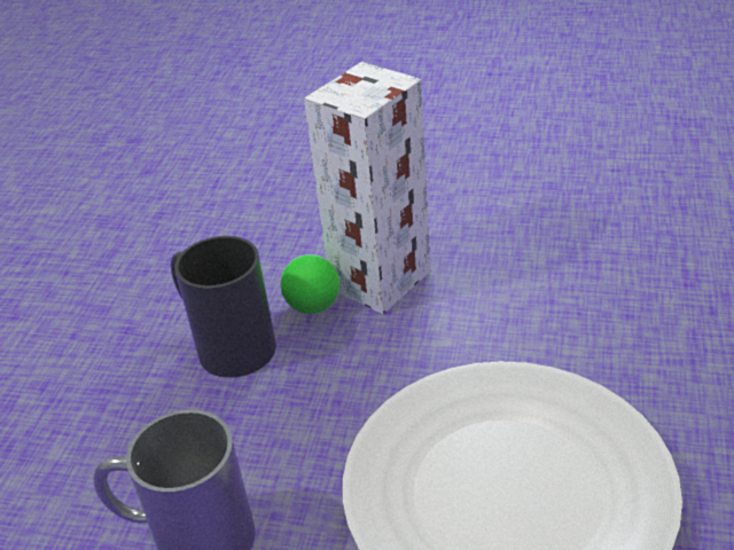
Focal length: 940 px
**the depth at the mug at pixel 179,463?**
~27.9 in.

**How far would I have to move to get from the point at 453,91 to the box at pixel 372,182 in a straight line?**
~18.4 in.

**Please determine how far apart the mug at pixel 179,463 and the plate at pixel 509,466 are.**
~10.1 in.

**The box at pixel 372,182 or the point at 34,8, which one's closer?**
The box at pixel 372,182.

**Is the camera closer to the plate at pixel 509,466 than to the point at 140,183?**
Yes.

